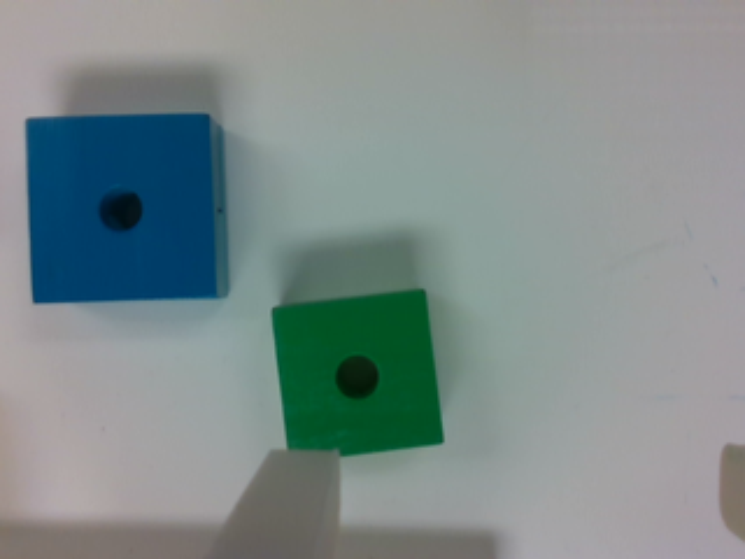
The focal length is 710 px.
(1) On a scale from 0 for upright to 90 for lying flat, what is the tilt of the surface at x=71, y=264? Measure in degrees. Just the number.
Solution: 88
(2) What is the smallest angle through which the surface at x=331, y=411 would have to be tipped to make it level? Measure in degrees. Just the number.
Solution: 1
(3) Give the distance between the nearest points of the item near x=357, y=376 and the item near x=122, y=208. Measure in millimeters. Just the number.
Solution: 21
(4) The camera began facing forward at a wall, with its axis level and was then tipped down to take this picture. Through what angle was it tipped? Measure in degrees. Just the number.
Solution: 89
